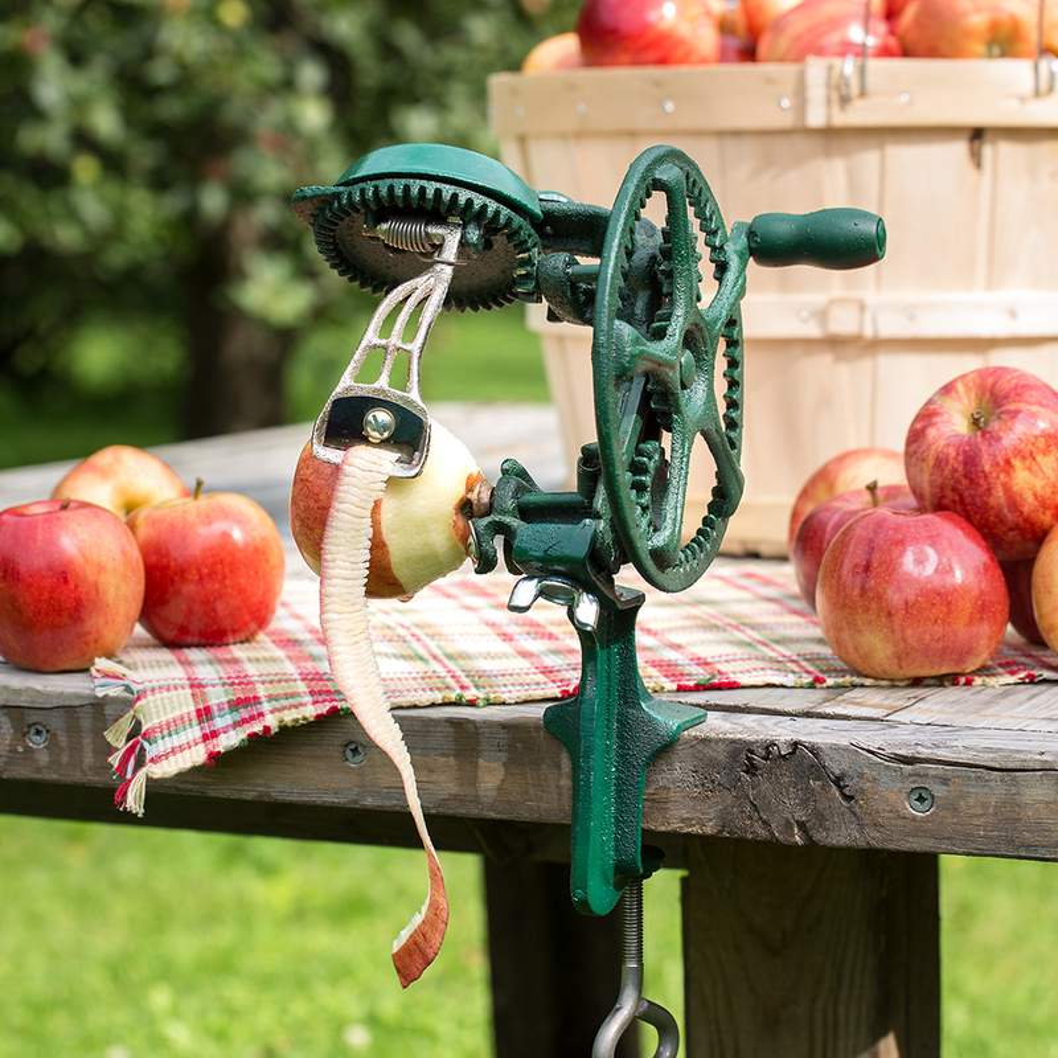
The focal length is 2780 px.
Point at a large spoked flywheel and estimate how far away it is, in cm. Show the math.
Location: (667, 373)
Endpoints: (667, 147), (667, 587)
Size in the image = 587 - 147 = 440 px
Actual size ≈ 16.9 cm
Distance = focal length × actual size / size in the image = 2780 × 16.9 / 440 = 106.8 cm
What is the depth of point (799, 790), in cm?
110.4
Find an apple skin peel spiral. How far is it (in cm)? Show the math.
Location: (386, 570)
Endpoints: (374, 447), (406, 987)
Size in the image = √((406 - 374)² + (987 - 447)²) = 541 px
Actual size ≈ 20.3 cm
Distance = focal length × actual size / size in the image = 2780 × 20.3 / 541 = 104.3 cm
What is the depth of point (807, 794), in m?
1.103
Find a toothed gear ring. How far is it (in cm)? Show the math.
Location: (429, 200)
Endpoints: (294, 197), (537, 240)
Size in the image = √((537 - 294)² + (240 - 197)²) = 247 px
Actual size ≈ 9.2 cm
Distance = focal length × actual size / size in the image = 2780 × 9.2 / 247 = 103.5 cm
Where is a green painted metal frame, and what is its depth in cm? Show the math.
Location: (628, 430)
Endpoints: (612, 906), (628, 171)
Size in the image = √((628 - 612)² + (906 - 171)²) = 735 px
Actual size ≈ 28.3 cm
Distance = focal length × actual size / size in the image = 2780 × 28.3 / 735 = 107.0 cm
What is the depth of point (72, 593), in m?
1.243
